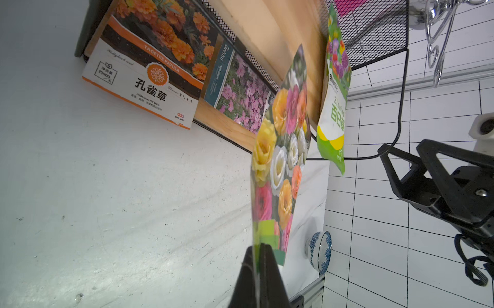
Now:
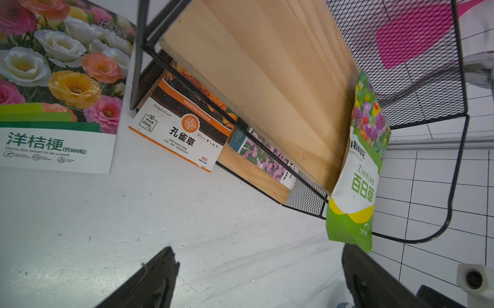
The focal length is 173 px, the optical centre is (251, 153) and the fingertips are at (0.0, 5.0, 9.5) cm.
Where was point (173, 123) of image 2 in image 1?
[138, 74]
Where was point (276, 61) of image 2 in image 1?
out of view
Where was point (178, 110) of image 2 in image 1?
[140, 58]
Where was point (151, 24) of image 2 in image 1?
out of view
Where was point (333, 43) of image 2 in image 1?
out of view
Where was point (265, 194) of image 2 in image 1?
[245, 149]
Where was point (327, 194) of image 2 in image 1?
[311, 130]
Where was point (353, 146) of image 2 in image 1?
[330, 79]
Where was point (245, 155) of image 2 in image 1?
[221, 110]
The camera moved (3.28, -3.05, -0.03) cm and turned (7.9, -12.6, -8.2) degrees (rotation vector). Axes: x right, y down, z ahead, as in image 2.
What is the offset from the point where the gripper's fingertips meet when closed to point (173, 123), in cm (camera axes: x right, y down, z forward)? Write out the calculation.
Same point in image 1: (138, 74)
Lens distortion: small
With the camera's turn undone = (138, 74) rotated by (-7.9, 12.6, 8.2) degrees = (199, 97)
Parallax in x = 199 − 173 = 26 px
Pixels from centre = 199 − 251 = -52 px
Depth = (focal length × move right − pixels from centre × move ahead) / parallax = (173 × 3.28 − (-52) × (-0.03)) / 26 = (567.44 − 1.56) / 26 = 565.88 / 26 = 21.8 cm
Right of the camera ≈ -9.7 cm
Down from the camera ≈ -3.5 cm
Offset = (right, down, depth) − fingertips = (-9.7, -3.5, 21.8) − (0.0, 5.0, 9.5) = (-9.7, -8.5, 12.3) cm
If I closed now, would that point be between the fingertips? no
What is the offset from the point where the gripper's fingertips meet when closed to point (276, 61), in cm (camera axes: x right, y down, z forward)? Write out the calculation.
Same point in image 1: out of view, so can't triangulate
Depth ≈ 12.6 cm
Right of the camera ≈ 1.9 cm
Down from the camera ≈ -6.3 cm
Offset = (right, down, depth) − fingertips = (1.9, -6.3, 12.6) − (0.0, 5.0, 9.5) = (1.9, -11.3, 3.1) cm
If I closed now, would that point be between the fingertips? no
